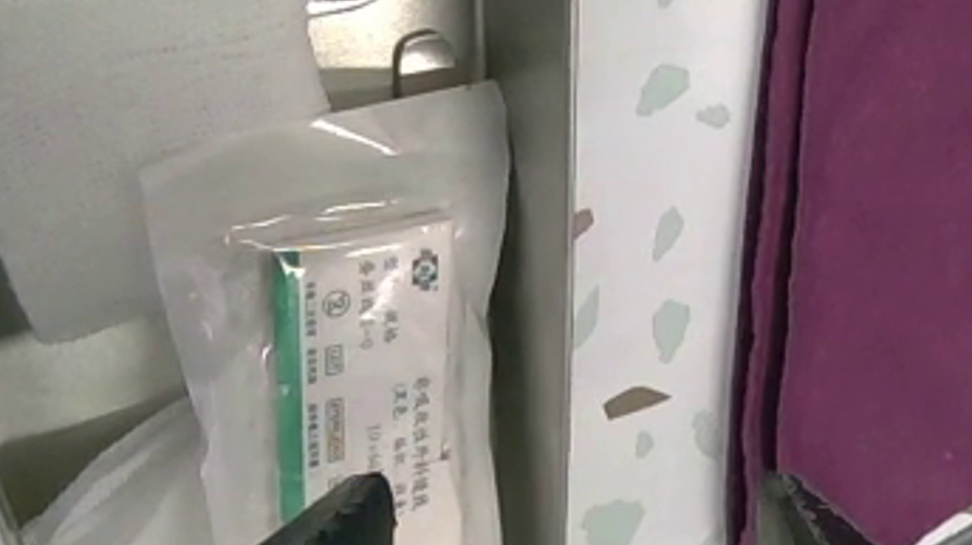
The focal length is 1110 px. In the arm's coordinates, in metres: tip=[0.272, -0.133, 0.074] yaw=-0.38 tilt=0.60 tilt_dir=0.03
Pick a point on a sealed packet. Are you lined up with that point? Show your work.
Sealed packet: pixel (351, 365)
Where the gripper would land, going straight down: (424, 302)
Gap right in the picture ≈ -0.014 m
Gap up in the picture ≈ -0.006 m
Picture right, in the arm's axes = (cos(yaw), sin(yaw)) = (cos(-0.38), sin(-0.38)) = (0.929, -0.371)
Picture up, in the arm's axes = (-sin(yaw), cos(yaw)) = (0.371, 0.929)
Move = gap right × picture right + gap up × picture up = -0.014 × (0.929, -0.371) + (-0.006) × (0.371, 0.929) = (-0.015, 0.000) m
New position = tip + move = (0.272, -0.133) + (-0.015, 0.000) = (0.257, -0.133) m
Distance to move = √((-0.015)² + 0.000²) = 0.015 m
Lined up (within 0.02 m)? 0.015 < 0.02, so yes
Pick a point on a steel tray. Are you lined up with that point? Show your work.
Steel tray: pixel (535, 12)
Where the gripper would land, going straight down: (424, 302)
Gap right in the picture ≈ 0.021 m
Gap up in the picture ≈ 0.047 m
Picture right, in the arm's axes = (cos(yaw), sin(yaw)) = (cos(-0.38), sin(-0.38)) = (0.929, -0.371)
Picture up, in the arm's axes = (-sin(yaw), cos(yaw)) = (0.371, 0.929)
Move = gap right × picture right + gap up × picture up = 0.021 × (0.929, -0.371) + 0.047 × (0.371, 0.929) = (0.037, 0.036) m
New position = tip + move = (0.272, -0.133) + (0.037, 0.036) = (0.309, -0.097) m
Distance to move = √(0.037² + 0.036²) = 0.052 m
Lined up (within 0.02 m)? 0.052 ≥ 0.02, so no
